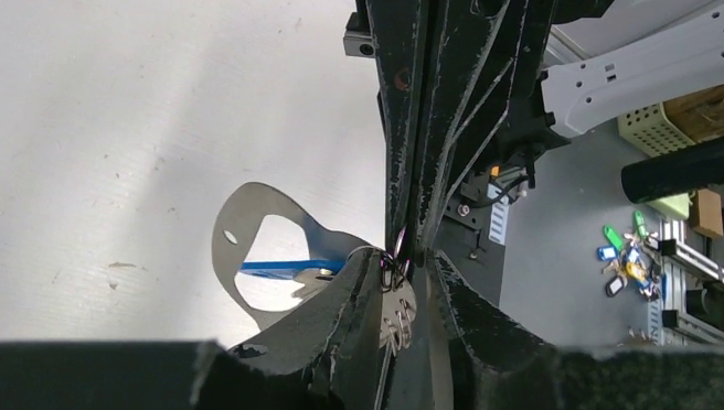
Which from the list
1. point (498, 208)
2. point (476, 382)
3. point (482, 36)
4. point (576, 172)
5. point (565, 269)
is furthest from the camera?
point (576, 172)

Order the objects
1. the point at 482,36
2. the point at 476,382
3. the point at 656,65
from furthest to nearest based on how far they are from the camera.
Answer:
the point at 656,65 → the point at 482,36 → the point at 476,382

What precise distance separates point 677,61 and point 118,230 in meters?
0.478

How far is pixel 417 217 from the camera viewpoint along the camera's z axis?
0.480 feet

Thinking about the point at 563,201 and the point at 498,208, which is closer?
the point at 498,208

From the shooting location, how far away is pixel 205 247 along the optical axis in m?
0.414

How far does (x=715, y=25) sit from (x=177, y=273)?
479 millimetres

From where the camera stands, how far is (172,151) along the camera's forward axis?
419 millimetres

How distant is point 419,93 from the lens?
0.140 m

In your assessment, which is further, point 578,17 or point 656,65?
point 656,65

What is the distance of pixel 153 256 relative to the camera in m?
0.394

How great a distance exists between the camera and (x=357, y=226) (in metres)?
0.491

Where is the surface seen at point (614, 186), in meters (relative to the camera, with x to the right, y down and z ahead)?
(0.419, -0.030, 0.758)

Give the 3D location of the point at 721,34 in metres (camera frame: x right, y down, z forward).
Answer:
(0.289, -0.137, 0.355)

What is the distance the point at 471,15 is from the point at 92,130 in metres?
0.355

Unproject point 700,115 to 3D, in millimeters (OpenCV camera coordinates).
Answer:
(516, -138, 680)

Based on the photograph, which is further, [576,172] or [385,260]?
[576,172]

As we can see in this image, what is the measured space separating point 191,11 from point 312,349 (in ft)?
1.495

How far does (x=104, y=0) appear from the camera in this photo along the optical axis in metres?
0.419

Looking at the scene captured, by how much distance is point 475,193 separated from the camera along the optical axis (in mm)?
576

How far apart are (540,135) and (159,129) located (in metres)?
0.364

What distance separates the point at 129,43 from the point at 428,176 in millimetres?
374

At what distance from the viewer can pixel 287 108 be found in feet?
1.578
